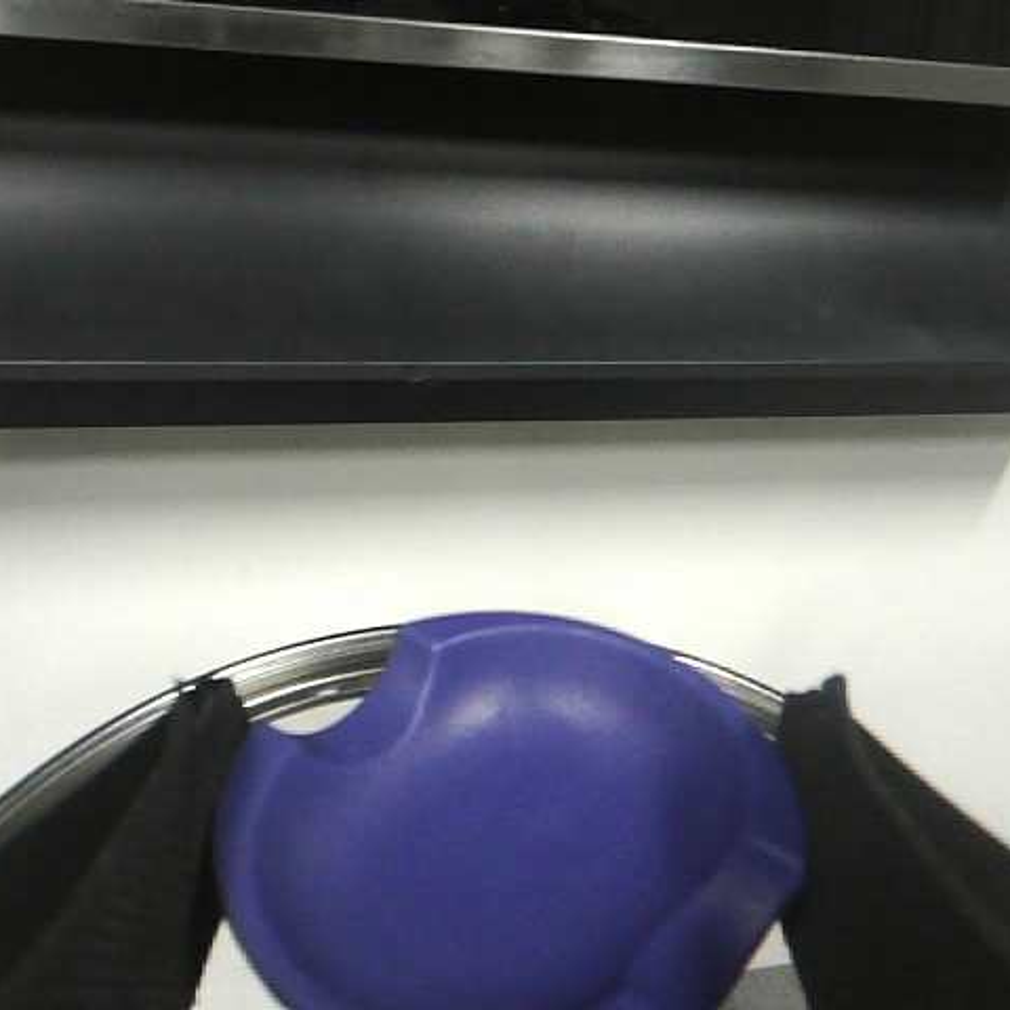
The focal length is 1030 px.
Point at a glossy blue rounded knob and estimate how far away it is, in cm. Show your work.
Pixel: (546, 821)
Edge pixels: (221, 812), (798, 812)
Size in the image = 798 − 221 = 577 px
Actual size ≈ 5.7 cm
Depth = focal length × actual size / size in the image = 1030 × 5.7 / 577 = 10.2 cm
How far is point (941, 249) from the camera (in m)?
0.433
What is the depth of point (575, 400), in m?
0.372
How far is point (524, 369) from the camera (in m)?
0.362
